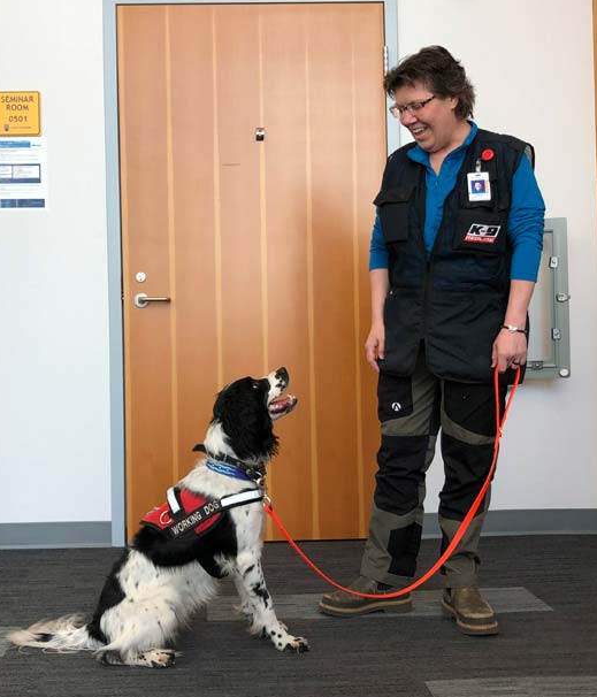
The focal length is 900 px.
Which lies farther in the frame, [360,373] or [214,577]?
[360,373]

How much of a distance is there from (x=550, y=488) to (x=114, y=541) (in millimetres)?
1919

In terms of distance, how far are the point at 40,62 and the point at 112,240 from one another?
0.83 m

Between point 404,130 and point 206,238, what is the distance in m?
0.98

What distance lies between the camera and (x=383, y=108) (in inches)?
154

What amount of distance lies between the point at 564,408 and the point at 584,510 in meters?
0.46

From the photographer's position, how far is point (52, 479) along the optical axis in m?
3.92

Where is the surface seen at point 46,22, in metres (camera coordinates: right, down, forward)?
(-1.08, -1.40, 3.88)

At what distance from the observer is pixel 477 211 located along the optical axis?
8.46ft

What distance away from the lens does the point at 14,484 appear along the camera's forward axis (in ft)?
12.9

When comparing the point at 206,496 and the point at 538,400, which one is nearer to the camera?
the point at 206,496

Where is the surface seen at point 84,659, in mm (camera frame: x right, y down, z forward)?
(-571, 830, 2414)

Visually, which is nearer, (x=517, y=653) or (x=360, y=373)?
(x=517, y=653)

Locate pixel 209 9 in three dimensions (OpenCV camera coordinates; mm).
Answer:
(-382, -1462, 3890)

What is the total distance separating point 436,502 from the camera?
3.96 meters

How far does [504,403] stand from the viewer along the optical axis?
2699mm

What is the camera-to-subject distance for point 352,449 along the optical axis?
12.9ft

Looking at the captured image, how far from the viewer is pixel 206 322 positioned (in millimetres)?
3920

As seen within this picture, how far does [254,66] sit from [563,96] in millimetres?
1356

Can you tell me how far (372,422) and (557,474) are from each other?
86cm

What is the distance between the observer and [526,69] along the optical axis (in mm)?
3945
